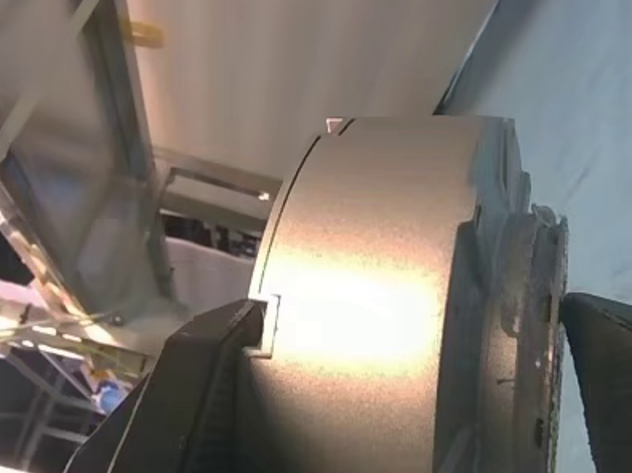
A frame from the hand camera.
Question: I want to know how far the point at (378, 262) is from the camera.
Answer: 0.087 m

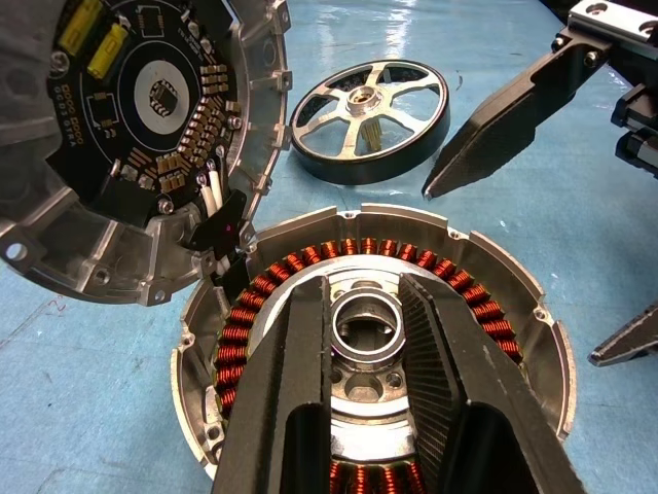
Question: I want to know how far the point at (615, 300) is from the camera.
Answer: 0.141 m

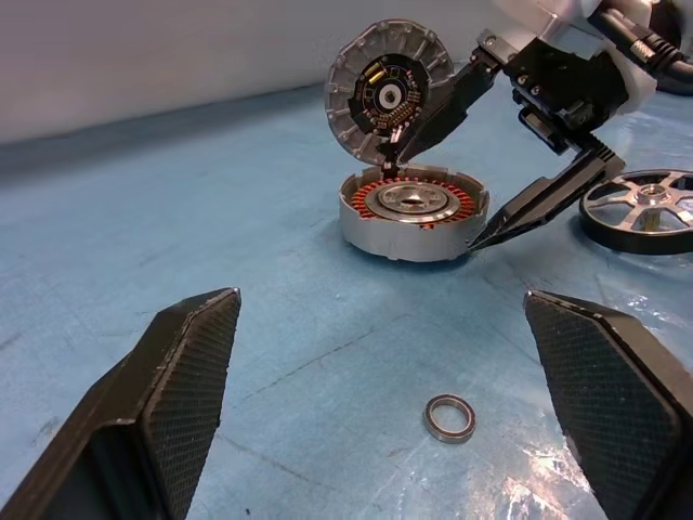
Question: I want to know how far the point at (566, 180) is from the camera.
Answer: 0.213 m

